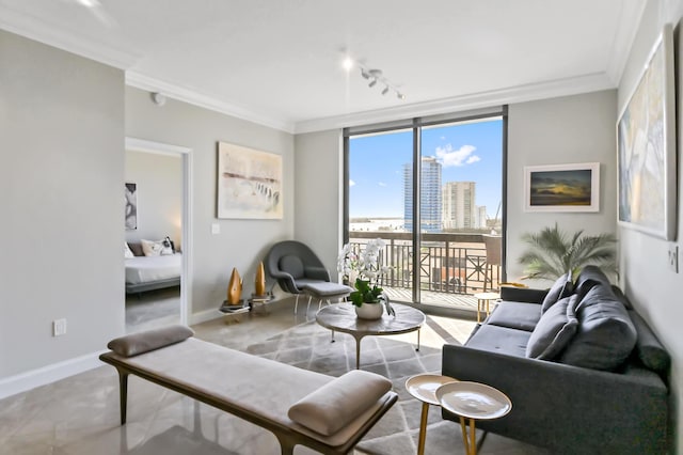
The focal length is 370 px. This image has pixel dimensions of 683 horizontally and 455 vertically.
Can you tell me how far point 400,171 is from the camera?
17.4 feet

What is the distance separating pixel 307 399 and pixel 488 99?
4.03 meters

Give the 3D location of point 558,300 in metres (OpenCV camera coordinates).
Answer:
(1.65, 0.55, 2.82)

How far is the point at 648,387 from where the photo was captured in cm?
155

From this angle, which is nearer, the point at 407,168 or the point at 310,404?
the point at 310,404

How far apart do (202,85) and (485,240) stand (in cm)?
391

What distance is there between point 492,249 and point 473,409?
3603 mm

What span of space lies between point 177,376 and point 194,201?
9.21ft

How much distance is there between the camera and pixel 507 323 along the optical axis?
293 centimetres

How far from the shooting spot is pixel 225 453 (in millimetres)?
2002

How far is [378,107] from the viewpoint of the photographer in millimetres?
4953

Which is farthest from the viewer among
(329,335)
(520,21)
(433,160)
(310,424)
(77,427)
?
(433,160)

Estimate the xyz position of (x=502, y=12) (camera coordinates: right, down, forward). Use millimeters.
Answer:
(1126, -1508, 2609)

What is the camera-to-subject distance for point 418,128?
500cm

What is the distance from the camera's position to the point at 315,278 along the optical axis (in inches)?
207

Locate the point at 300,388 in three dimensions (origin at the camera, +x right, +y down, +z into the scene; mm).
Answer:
(-205, 803, 1861)

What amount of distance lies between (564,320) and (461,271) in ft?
11.3

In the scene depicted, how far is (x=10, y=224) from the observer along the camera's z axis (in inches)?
104

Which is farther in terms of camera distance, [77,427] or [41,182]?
[41,182]

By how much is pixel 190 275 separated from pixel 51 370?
65.2 inches

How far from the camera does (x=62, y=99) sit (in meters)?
2.92

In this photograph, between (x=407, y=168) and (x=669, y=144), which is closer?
(x=669, y=144)

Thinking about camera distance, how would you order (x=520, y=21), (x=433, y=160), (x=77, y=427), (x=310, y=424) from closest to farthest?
(x=310, y=424) < (x=77, y=427) < (x=520, y=21) < (x=433, y=160)
